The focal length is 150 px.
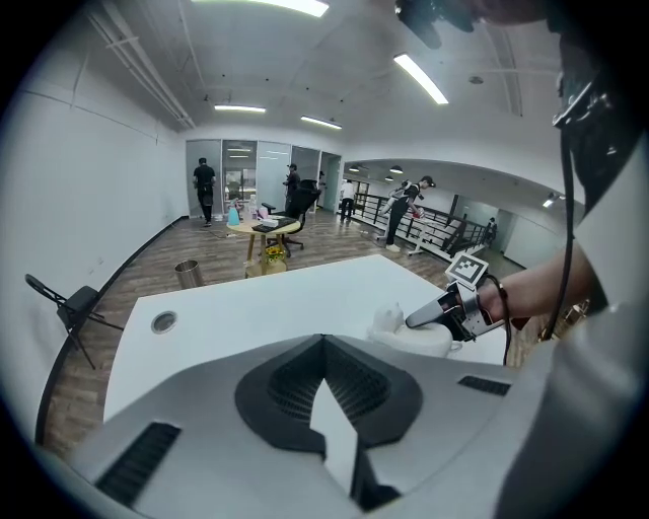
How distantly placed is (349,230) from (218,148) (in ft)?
14.84

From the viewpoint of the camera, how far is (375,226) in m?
4.75

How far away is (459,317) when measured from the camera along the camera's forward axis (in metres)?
0.23

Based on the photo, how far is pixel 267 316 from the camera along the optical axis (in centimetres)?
31.7

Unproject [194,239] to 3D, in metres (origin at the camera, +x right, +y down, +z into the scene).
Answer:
(-2.482, -0.386, 2.442)

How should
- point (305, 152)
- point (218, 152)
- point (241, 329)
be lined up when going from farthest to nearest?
point (305, 152) → point (218, 152) → point (241, 329)

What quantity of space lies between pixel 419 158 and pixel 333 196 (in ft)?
10.97

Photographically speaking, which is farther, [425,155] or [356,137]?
[356,137]

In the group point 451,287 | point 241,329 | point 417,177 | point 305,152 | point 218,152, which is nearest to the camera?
point 451,287

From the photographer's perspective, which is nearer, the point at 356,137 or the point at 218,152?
the point at 218,152

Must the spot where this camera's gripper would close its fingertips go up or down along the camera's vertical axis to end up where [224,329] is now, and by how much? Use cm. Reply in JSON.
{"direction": "down", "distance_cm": 8.9}

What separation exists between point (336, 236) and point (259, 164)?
3436 millimetres

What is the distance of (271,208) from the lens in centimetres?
197.7

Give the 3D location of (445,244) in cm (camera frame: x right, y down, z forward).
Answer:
(300.5, -36.4, 315.6)

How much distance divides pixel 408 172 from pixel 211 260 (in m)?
5.70

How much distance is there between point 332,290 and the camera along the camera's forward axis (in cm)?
43.4

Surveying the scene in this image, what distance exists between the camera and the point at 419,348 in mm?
205

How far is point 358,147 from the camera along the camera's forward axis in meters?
4.43

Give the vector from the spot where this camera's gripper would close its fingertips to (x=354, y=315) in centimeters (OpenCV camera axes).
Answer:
(6.9, 8.3, 24.5)

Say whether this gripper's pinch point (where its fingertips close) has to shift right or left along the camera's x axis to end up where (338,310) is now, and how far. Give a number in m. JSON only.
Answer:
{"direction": "right", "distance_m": 0.030}

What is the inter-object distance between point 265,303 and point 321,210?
616.4cm

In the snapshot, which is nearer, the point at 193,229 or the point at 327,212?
the point at 193,229

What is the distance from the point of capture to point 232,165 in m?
3.82

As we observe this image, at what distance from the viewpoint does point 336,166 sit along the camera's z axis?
520.1cm

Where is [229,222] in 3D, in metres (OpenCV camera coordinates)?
(-0.698, -0.280, 1.033)

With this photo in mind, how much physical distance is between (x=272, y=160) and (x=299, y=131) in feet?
4.38

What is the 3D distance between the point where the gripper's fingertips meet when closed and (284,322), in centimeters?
23.4
